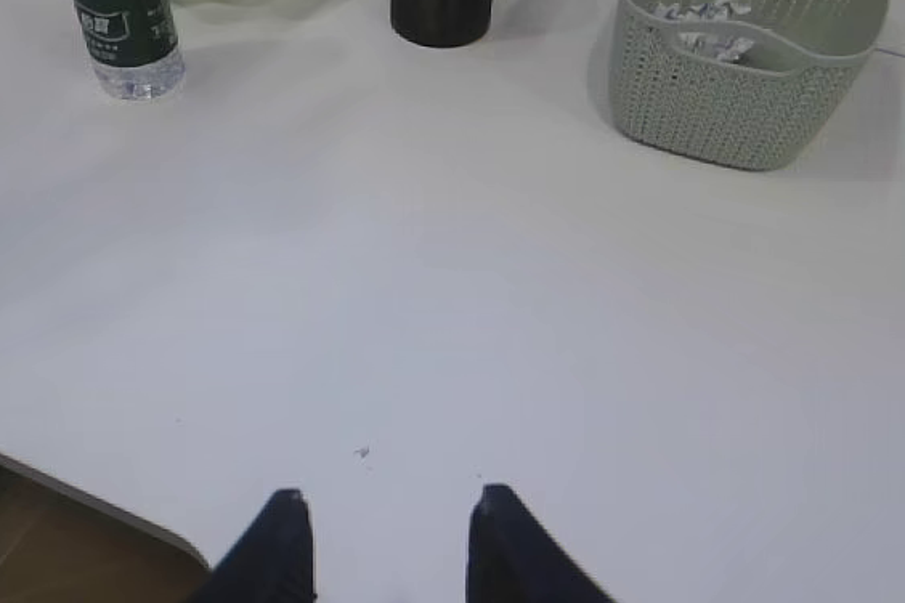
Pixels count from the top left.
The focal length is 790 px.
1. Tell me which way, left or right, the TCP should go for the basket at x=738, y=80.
right
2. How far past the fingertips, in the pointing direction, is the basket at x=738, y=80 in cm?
37.9
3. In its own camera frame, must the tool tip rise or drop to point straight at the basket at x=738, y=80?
up
